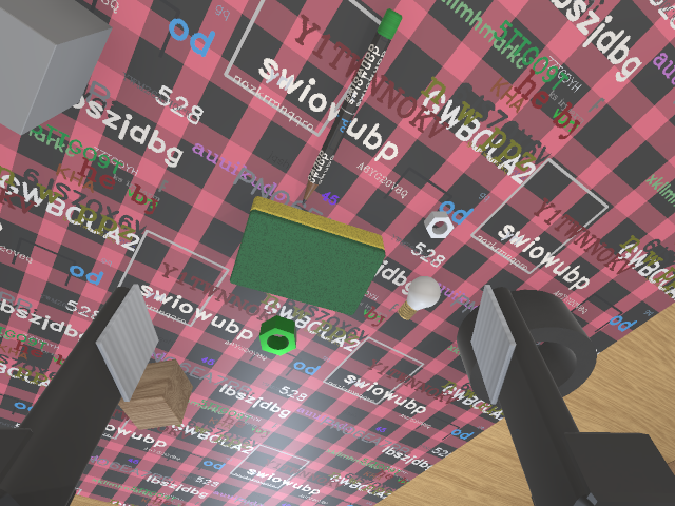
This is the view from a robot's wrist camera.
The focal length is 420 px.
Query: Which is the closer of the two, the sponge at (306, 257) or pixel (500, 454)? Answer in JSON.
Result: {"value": "sponge at (306, 257)"}
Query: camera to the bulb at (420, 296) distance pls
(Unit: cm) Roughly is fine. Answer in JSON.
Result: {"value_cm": 35}
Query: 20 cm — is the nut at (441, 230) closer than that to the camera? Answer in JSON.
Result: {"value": false}
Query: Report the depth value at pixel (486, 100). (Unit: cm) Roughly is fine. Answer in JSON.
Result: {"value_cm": 29}
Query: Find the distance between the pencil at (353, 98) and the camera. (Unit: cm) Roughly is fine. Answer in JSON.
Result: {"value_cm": 27}
